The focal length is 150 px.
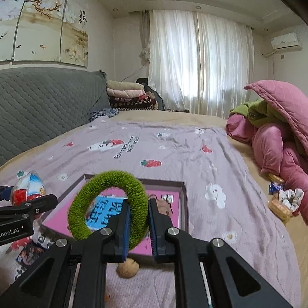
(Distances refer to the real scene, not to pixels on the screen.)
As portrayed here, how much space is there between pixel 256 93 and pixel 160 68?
2.079 m

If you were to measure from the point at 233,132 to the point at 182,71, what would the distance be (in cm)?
209.8

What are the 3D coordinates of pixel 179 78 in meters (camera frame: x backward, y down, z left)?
(-2.475, -1.428, -0.505)

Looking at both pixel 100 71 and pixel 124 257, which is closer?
pixel 124 257

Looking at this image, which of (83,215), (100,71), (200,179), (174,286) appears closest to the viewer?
(83,215)

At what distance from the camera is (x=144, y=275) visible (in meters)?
0.174

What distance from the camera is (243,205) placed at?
12.69 inches

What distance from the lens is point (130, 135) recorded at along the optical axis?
80.0cm

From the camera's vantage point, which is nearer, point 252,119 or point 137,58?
point 252,119

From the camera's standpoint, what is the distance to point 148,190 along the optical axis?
0.390 metres

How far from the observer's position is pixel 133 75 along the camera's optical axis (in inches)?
100.62

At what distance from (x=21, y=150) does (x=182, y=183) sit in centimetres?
87.3

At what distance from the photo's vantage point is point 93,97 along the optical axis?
4.774 ft

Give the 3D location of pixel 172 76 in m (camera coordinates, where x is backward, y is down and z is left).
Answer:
(-2.467, -1.470, -0.364)

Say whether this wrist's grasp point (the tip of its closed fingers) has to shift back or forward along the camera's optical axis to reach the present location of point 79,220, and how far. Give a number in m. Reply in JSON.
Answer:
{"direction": "back", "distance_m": 0.023}

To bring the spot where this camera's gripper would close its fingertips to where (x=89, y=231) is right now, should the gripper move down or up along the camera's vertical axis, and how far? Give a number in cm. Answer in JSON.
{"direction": "down", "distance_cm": 2.0}

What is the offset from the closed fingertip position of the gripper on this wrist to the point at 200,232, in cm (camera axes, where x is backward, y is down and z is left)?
(-13.1, 11.1, -10.8)

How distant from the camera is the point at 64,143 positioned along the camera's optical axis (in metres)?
0.703

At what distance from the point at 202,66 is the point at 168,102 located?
1017 millimetres

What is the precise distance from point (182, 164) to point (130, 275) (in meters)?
0.427

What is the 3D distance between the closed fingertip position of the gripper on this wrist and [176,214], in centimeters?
20.7

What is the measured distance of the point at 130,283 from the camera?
6.23 inches

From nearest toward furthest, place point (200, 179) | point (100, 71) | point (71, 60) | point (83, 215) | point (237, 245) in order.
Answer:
point (83, 215) < point (237, 245) < point (200, 179) < point (71, 60) < point (100, 71)

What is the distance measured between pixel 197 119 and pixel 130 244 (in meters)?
1.401

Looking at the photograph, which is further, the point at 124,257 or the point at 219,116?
the point at 219,116

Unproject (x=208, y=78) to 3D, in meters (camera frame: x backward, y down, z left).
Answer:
(-2.378, -1.456, -1.075)

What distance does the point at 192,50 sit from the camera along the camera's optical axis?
219.6cm
